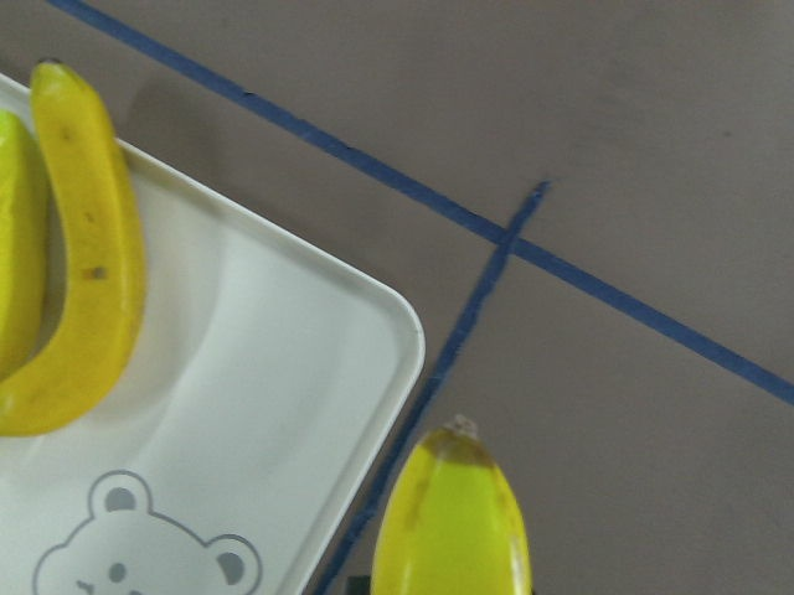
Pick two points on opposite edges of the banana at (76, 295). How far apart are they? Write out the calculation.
Physical span ~ 16.4 cm
Opposite edges: (64, 424), (97, 95)
Span in pixels = sqrt((97 - 64)**2 + (424 - 95)**2) = 331 px
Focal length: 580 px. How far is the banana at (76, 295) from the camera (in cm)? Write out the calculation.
Distance = focal length * physical span / span in pixels = 580 * 16.4 / 331 = 28.7 cm
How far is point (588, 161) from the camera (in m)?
0.324
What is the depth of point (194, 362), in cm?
31.7
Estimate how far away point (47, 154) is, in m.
0.278
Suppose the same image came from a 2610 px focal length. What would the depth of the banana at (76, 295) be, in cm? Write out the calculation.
Distance = focal length * physical span / span in pixels = 2610 * 16.4 / 331 = 129.3 cm
